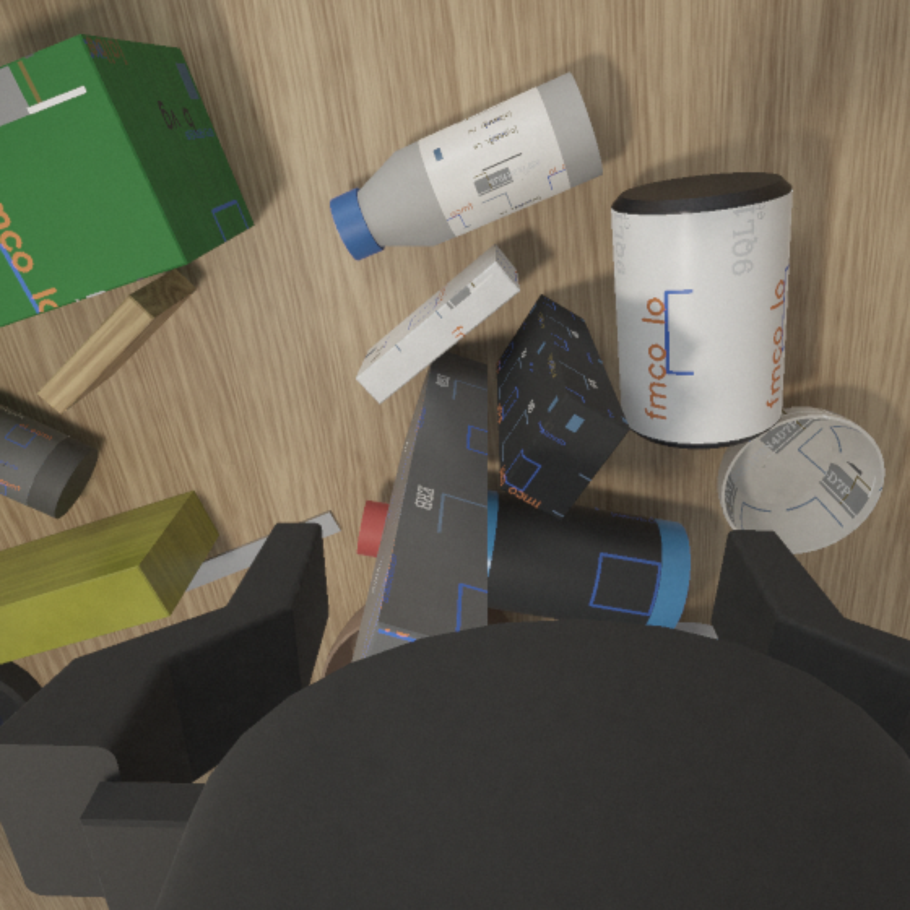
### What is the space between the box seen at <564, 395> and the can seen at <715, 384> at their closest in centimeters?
1.2

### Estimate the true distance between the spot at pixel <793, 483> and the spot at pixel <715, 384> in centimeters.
12.9

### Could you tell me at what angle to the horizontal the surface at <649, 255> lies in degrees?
46

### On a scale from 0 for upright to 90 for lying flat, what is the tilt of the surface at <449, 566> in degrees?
0

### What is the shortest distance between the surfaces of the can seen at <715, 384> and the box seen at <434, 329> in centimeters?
4.4

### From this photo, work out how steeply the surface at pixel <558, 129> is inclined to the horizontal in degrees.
12

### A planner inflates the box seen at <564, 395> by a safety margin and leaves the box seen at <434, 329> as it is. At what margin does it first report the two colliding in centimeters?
1.7

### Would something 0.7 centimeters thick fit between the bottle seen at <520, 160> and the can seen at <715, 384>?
Yes

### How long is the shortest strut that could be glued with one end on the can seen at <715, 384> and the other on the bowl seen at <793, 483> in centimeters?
0.7

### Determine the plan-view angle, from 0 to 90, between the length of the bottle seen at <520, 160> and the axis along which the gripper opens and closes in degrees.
23

